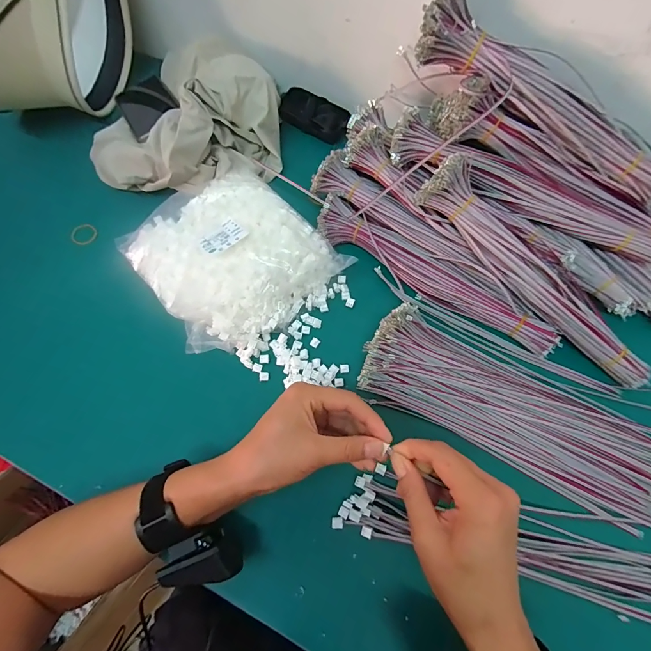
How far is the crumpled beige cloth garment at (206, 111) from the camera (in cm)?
48.6
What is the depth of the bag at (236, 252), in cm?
41.7
